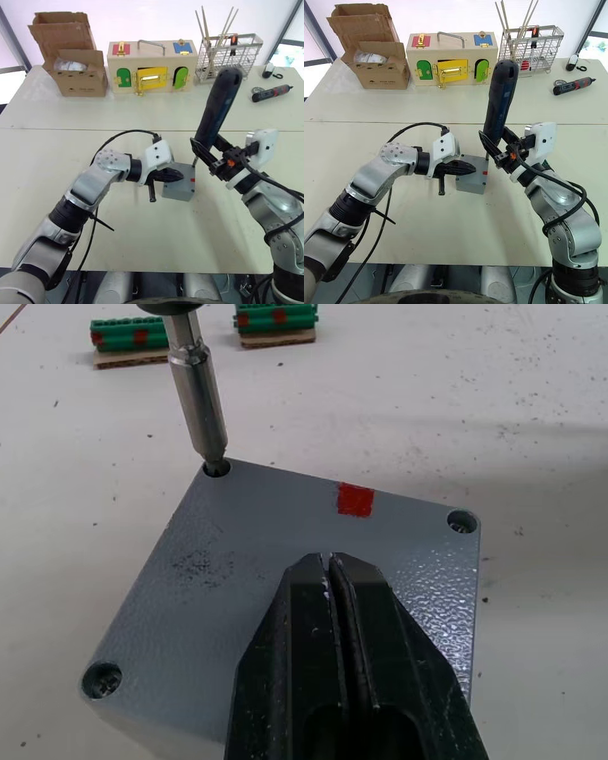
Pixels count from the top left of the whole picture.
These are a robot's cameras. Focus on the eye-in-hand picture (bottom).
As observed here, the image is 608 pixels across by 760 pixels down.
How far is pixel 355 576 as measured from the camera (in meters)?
0.086

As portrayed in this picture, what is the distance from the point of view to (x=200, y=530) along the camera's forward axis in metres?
0.111

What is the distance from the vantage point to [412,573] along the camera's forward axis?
106mm

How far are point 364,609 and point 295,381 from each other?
0.637 ft

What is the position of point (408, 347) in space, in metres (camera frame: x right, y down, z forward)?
(0.062, -0.109, 0.266)

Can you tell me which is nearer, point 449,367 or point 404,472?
point 404,472

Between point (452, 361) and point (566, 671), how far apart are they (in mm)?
181

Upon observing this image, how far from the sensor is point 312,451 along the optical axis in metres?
0.211

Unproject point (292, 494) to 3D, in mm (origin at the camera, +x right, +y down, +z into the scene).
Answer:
(-3, -10, 116)

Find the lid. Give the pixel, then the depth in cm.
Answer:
[261, 545], 10.9 cm

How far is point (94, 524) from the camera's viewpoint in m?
0.182

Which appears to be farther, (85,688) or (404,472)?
(404,472)

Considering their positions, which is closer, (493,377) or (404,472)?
(404,472)

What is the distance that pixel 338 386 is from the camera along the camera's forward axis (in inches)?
9.47

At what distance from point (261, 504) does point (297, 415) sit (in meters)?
0.122

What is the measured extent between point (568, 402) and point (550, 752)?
184 mm

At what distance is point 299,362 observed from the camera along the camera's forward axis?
0.825ft

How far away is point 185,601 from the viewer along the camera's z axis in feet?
0.325
